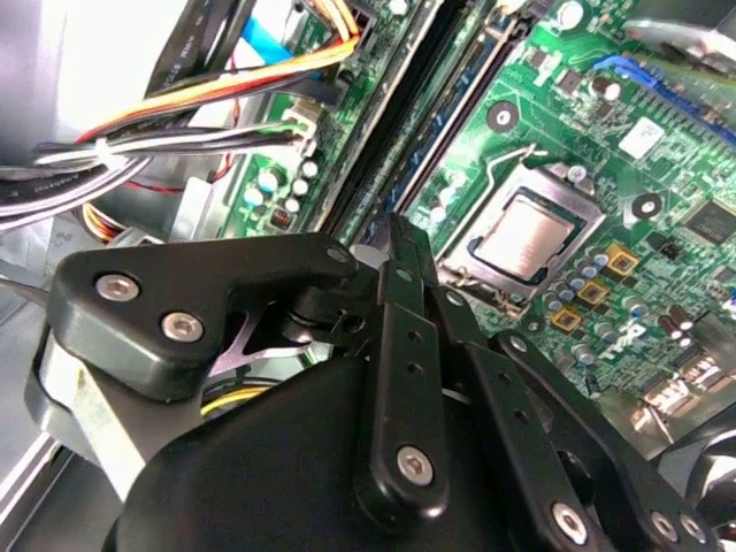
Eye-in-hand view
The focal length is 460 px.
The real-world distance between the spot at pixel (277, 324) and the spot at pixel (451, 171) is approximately 4.2 in.
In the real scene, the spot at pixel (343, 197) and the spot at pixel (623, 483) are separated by 5.4 in, point to point.
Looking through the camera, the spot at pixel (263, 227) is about 8.0 in away.
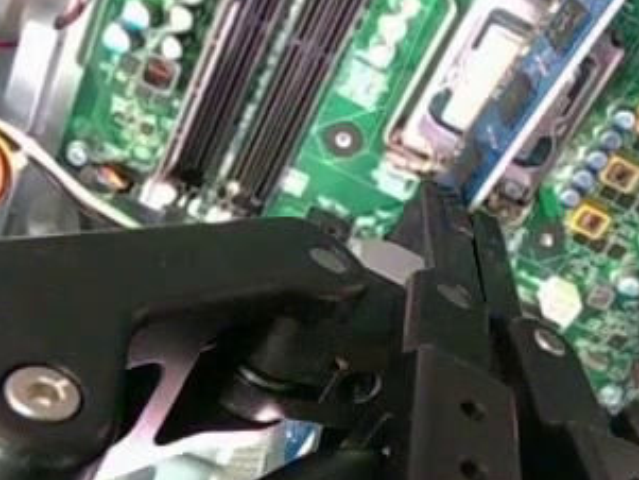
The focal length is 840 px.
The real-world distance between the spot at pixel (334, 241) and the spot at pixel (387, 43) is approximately 5.5 in.
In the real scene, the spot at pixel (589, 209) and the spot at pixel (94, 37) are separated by 6.3 in, point to point.
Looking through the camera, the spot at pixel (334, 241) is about 4.9 in away.
